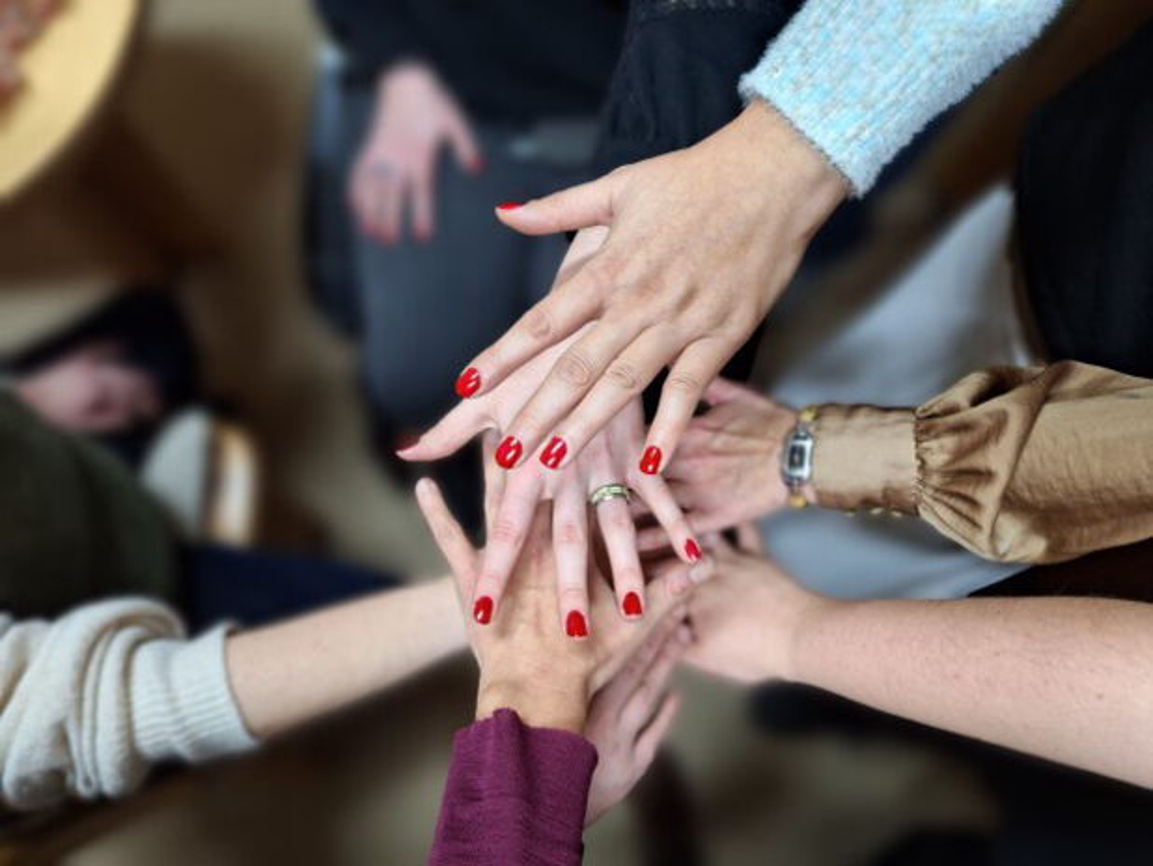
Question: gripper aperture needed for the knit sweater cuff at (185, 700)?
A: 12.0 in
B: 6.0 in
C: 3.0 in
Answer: C

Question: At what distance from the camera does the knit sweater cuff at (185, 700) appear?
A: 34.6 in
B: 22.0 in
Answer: A

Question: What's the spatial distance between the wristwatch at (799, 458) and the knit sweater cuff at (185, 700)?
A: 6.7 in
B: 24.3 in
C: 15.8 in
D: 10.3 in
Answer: C

